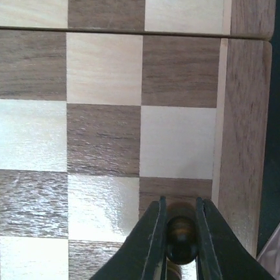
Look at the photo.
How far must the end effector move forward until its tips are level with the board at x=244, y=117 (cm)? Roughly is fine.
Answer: 2 cm.
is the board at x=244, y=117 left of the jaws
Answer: Nope.
